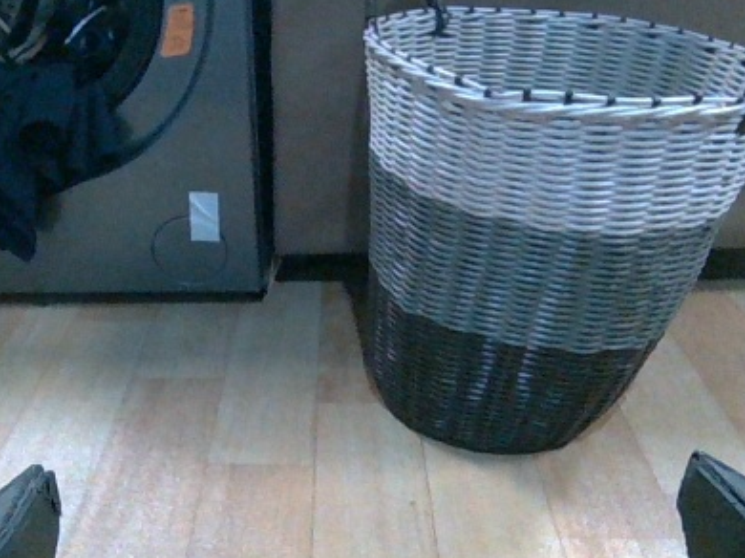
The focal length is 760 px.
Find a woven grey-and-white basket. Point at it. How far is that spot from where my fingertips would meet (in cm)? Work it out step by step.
Where the fingertips would meet: at (346, 480), depth ≈ 10.0 cm
Woven grey-and-white basket: at (564, 157), depth ≈ 69.6 cm
Forward = object depth − fingertip depth = 69.6 − 10.0 = 59.6 cm
Right of the fingertips ≈ 24.6 cm
Down from the fingertips ≈ -16.2 cm
Straight-line distance = √(forward² + right² + down²) = √(59.6² + 24.6² + (-16.2)²) = 66.5 cm
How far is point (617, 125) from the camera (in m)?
0.667
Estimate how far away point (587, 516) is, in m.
0.815
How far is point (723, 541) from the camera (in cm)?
9.2
